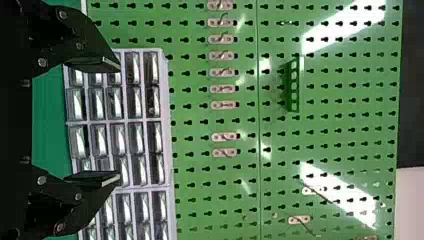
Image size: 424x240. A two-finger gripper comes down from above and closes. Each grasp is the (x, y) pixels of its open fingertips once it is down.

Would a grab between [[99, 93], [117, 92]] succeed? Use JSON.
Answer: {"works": false, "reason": "finger_hits_object"}

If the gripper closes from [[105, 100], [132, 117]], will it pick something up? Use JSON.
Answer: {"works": true}

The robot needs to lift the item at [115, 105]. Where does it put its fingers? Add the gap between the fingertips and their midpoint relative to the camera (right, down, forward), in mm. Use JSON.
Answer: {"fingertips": [[108, 103], [126, 102]], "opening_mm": 40, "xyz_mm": [-226, -44, 508]}

